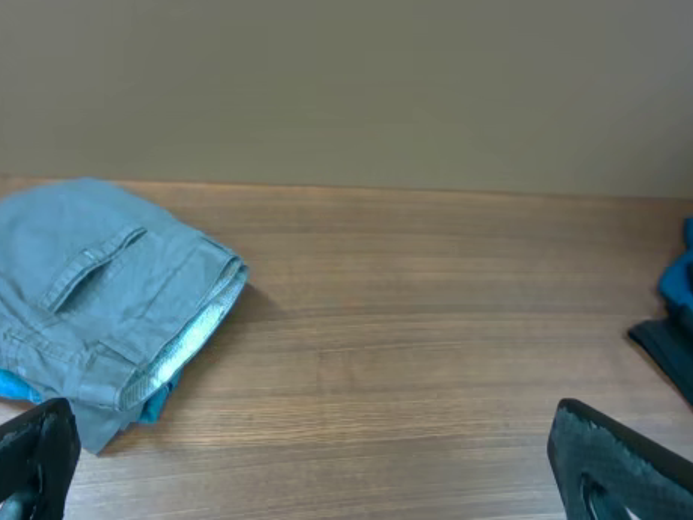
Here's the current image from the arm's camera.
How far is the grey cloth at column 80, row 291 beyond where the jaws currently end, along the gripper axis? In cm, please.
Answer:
33.6 cm.
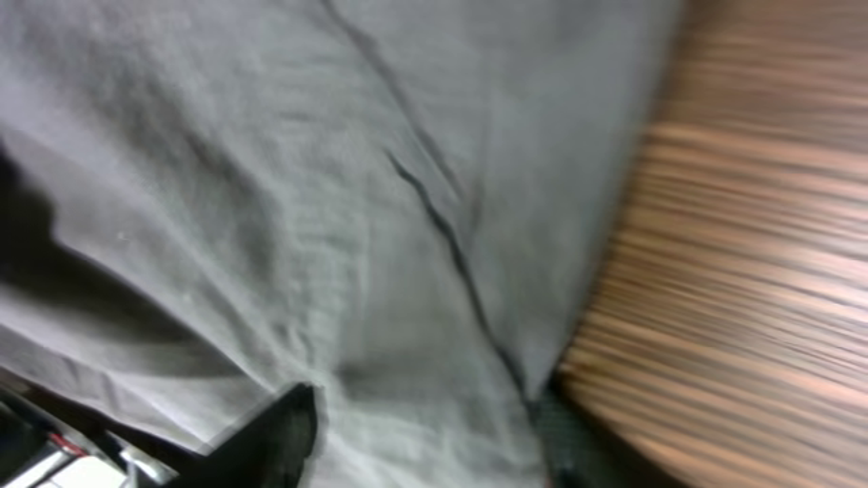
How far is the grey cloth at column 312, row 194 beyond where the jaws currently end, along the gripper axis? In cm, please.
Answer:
1.3 cm.
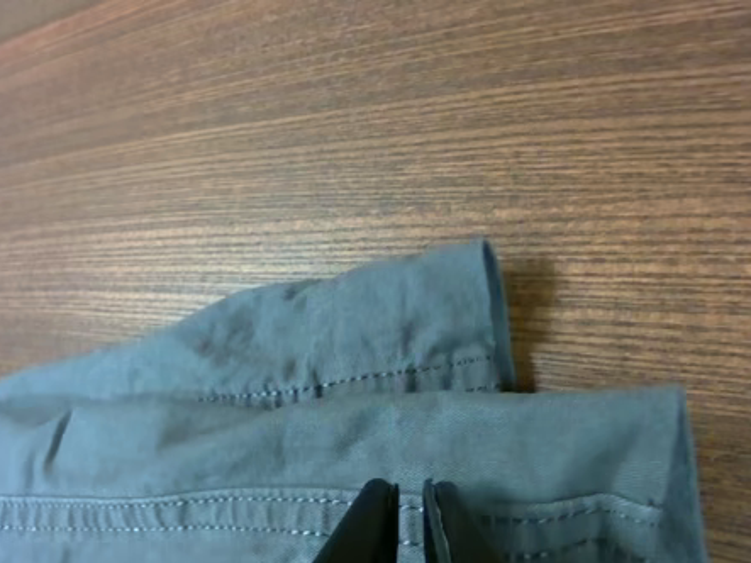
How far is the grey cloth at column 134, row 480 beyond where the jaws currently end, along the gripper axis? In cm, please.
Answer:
6.8 cm.
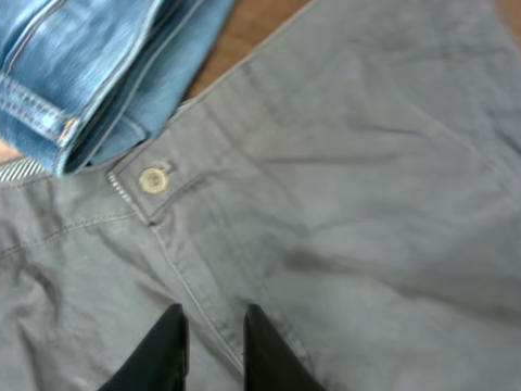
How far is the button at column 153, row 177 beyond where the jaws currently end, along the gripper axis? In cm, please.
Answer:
12.6 cm.
